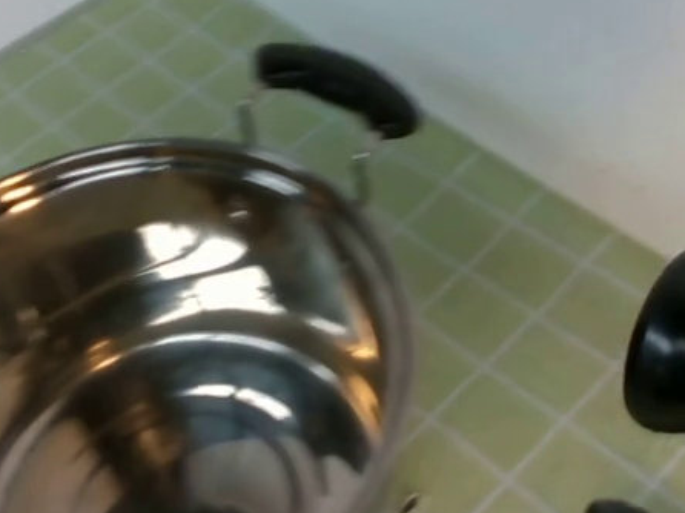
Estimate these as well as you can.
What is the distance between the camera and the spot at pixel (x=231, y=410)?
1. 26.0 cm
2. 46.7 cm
2. 46.7 cm
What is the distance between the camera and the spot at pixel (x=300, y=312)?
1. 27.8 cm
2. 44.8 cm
2. 44.8 cm
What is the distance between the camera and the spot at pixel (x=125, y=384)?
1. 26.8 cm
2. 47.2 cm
2. 47.2 cm
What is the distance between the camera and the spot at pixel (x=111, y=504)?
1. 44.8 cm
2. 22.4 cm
1. 44.8 cm
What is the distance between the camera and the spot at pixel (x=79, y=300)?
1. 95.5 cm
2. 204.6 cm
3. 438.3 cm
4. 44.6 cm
4. 44.6 cm
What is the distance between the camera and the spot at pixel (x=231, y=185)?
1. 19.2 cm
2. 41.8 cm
2. 41.8 cm
